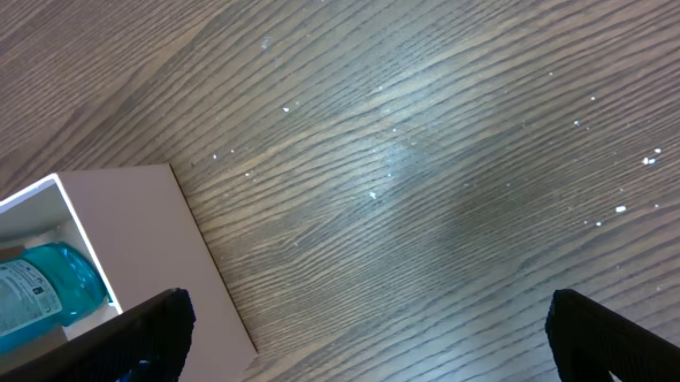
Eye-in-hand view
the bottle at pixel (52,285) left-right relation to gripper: left
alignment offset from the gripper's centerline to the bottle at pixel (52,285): 264 mm left; 144 mm down
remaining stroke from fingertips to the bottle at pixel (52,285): 170 mm
